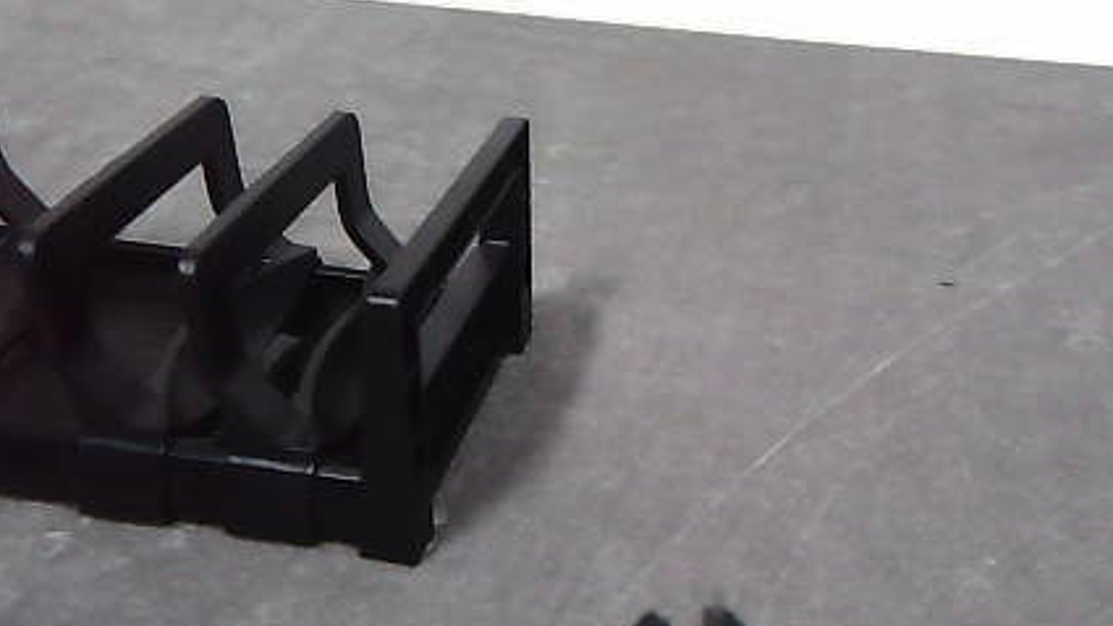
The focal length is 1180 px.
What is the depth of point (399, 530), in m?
0.300
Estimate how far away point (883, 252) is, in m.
0.470
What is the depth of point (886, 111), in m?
0.608
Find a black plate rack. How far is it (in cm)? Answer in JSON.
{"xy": [237, 383], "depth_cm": 29.6}
